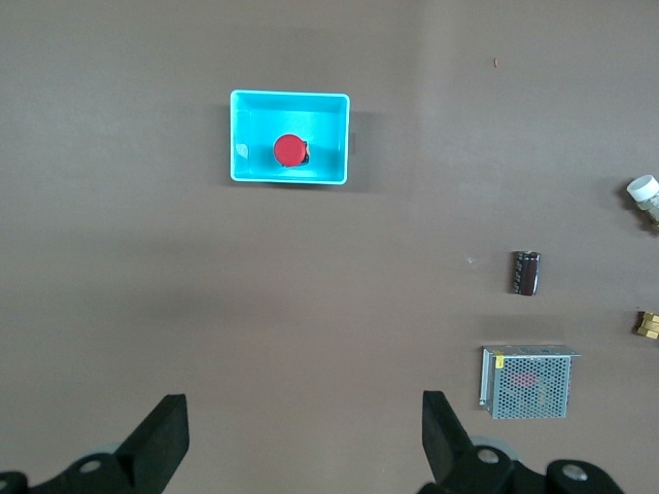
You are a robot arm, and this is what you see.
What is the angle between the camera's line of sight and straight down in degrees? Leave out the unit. 8
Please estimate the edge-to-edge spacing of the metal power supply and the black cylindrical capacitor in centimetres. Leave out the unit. 7.8
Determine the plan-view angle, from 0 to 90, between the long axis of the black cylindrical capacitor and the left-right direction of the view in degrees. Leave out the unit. 87
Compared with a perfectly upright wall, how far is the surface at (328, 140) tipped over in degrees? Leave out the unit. 88
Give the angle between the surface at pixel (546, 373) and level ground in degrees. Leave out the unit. 2
